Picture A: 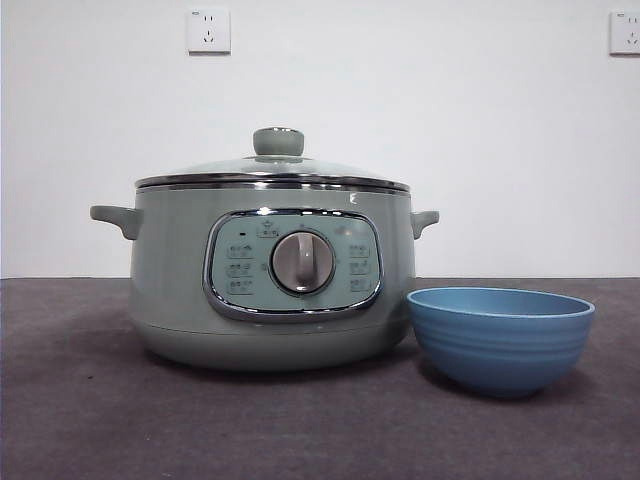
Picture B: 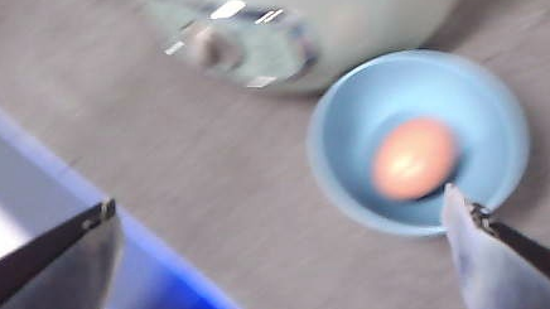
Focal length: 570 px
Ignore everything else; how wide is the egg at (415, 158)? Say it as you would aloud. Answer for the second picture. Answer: Six centimetres
